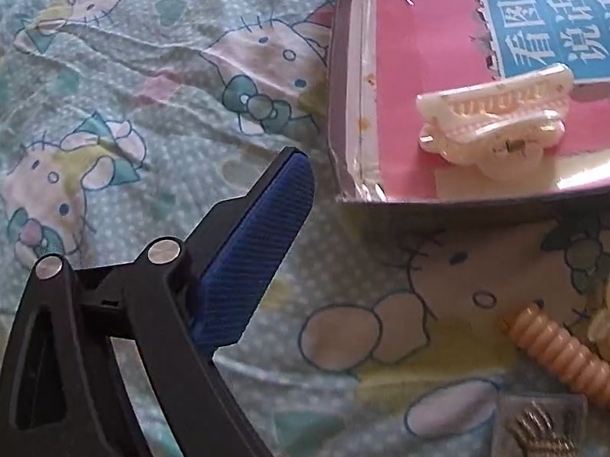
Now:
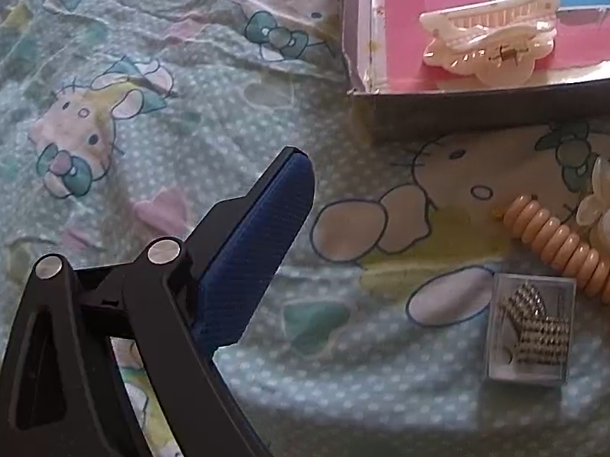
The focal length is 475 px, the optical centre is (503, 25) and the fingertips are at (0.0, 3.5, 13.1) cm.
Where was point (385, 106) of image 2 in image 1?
[378, 210]
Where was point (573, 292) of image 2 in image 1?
[582, 410]
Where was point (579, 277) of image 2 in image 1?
[589, 392]
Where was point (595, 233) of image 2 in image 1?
[607, 346]
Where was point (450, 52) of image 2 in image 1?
[449, 142]
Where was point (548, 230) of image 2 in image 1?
[557, 344]
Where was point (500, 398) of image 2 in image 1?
out of view
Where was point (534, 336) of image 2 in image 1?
[541, 456]
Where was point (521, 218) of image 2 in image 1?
[529, 332]
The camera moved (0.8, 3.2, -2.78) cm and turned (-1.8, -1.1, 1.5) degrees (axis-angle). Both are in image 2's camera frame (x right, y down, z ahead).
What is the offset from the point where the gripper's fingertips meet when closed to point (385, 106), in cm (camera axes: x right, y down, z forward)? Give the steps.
Same point in image 1: (378, 210)
Lens distortion: too large to triangulate
Depth ≈ 19.7 cm
Right of the camera ≈ -5.0 cm
Down from the camera ≈ 3.5 cm
From the fingertips = (right, down, depth) - fingertips = (-5.0, 3.5, 19.7) - (0.0, 3.5, 13.1) = (-5.0, 0.0, 6.6) cm
Would closing now pinch that exact spot? no
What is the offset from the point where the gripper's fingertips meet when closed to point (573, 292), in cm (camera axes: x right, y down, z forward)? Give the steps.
Same point in image 1: (582, 410)
Lens distortion: too large to triangulate
Depth ≈ 15.5 cm
Right of the camera ≈ 2.6 cm
Down from the camera ≈ 10.0 cm
From the fingertips = (right, down, depth) - fingertips = (2.6, 10.0, 15.5) - (0.0, 3.5, 13.1) = (2.6, 6.5, 2.4) cm
Would closing now pinch that exact spot? no
